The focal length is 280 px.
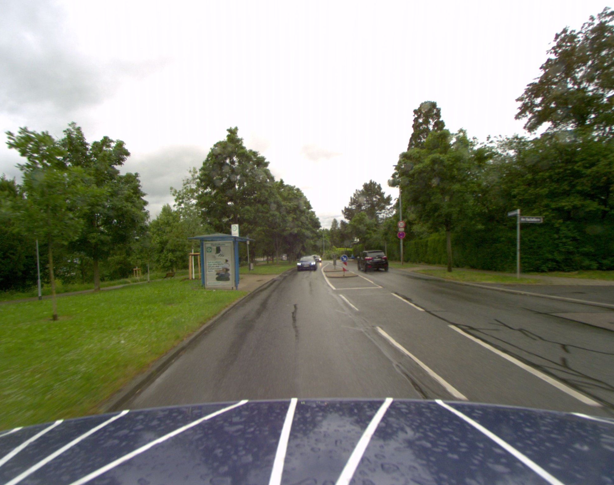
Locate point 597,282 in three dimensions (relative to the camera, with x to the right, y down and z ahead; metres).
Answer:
(10.92, 1.53, 11.06)

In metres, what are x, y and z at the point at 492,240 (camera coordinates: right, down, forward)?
(10.39, -0.09, 16.35)

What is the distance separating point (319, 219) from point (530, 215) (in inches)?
1339

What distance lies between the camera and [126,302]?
9830mm

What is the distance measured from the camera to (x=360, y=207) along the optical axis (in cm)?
4813

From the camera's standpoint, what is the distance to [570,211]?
13504mm

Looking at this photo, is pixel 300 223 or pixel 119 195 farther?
pixel 300 223

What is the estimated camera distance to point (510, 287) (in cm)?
1122

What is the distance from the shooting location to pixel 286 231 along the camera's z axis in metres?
38.1

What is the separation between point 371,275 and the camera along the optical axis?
1936 cm

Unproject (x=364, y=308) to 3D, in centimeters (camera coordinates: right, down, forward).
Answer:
(164, 193, 815)

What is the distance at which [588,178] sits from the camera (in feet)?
45.8

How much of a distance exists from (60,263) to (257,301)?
23.3m

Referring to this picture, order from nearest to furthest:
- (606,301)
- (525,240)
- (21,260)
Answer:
(606,301) → (525,240) → (21,260)

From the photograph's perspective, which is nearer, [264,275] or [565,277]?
[565,277]

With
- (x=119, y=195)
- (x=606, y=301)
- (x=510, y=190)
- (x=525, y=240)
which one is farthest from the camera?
(x=119, y=195)

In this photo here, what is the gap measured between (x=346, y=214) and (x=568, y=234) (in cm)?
3583

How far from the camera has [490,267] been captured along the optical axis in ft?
54.4

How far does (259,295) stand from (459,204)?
1059 cm

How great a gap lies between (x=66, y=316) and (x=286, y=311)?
22.2ft

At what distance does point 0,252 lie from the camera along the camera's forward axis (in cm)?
1957

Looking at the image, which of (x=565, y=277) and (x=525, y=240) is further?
(x=525, y=240)

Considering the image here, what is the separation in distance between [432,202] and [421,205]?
2.15 feet
